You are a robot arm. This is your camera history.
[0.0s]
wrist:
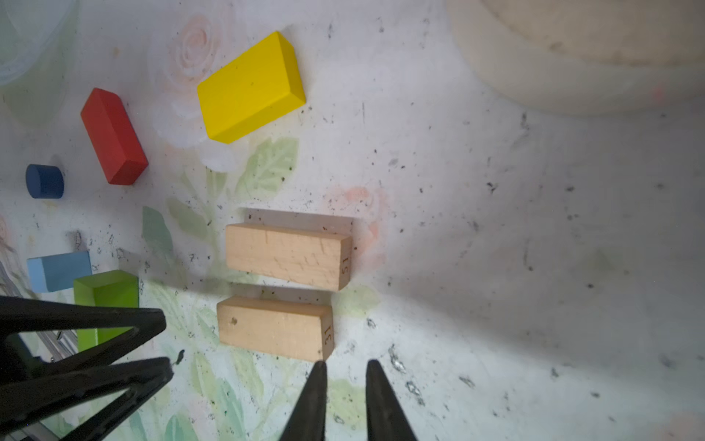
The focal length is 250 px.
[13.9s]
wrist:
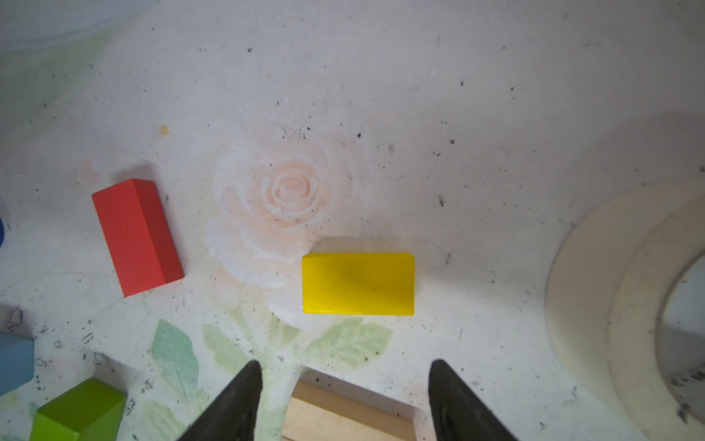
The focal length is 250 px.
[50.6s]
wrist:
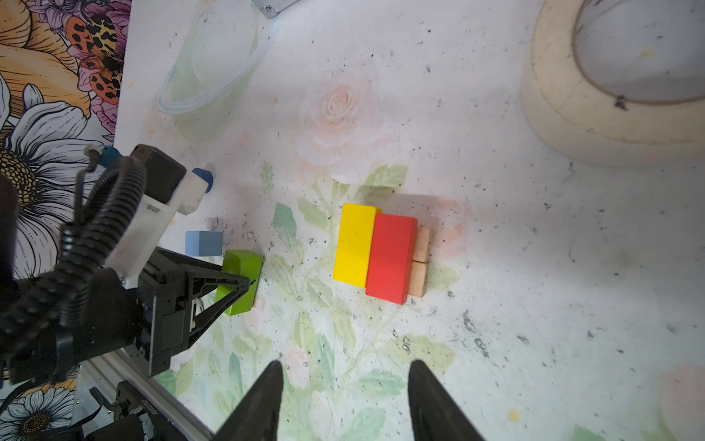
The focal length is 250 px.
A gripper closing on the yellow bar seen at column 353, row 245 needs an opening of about 2.8 cm.
